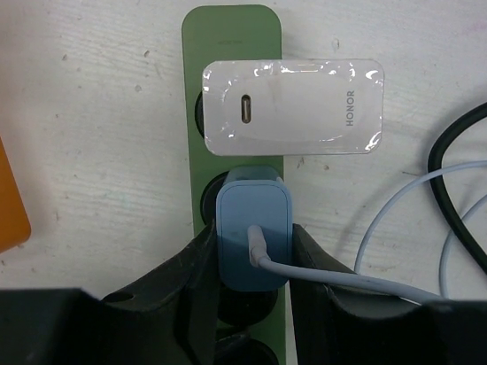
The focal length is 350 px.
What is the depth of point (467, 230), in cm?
19.0
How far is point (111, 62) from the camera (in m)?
0.185
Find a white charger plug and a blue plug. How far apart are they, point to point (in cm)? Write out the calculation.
White charger plug: at (309, 106), depth ≈ 10.5 cm
Blue plug: at (254, 197), depth ≈ 12.3 cm
Difference in the image plane ≈ 3.2 cm
Depth difference = 12.3 − 10.5 = 1.8 cm
Distance = √(difference in the image plane² + depth difference²) = √(3.2² + 1.8²) = 3.7 cm
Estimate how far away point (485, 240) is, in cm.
20.5
